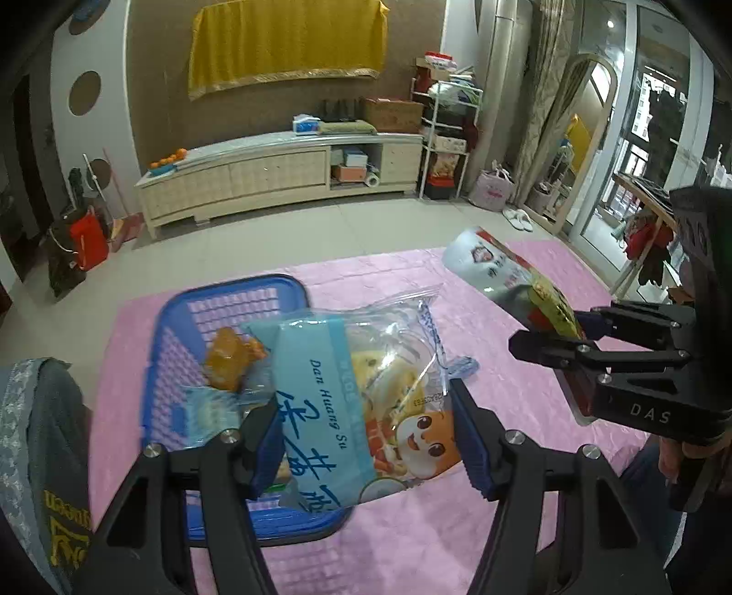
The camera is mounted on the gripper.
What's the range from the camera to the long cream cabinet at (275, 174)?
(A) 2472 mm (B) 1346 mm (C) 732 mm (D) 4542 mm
(B) 1346 mm

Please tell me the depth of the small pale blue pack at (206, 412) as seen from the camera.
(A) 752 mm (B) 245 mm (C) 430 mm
(B) 245 mm

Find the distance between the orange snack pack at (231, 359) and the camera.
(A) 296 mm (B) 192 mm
(A) 296 mm

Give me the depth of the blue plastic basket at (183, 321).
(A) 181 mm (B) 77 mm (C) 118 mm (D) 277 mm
(D) 277 mm

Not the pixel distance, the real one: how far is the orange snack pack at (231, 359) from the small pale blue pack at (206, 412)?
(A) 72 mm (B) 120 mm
(A) 72 mm

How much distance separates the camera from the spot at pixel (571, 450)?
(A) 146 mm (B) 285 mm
(B) 285 mm

